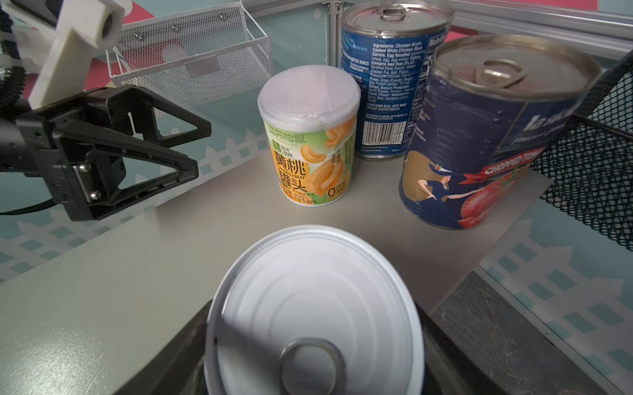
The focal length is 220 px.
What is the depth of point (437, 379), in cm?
7.1
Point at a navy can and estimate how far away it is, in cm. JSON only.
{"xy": [508, 85], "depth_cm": 10.8}
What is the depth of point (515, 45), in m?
0.132
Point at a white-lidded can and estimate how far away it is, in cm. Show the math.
Pixel: (313, 323)
Endpoints: (210, 310), (416, 310)
Span in the image = 416 - 210 = 206 px
Physical span ≈ 7.0 cm
Depth = focal length · physical span / span in the image = 220 · 7.0 / 206 = 7.5 cm
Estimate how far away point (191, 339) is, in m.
0.075
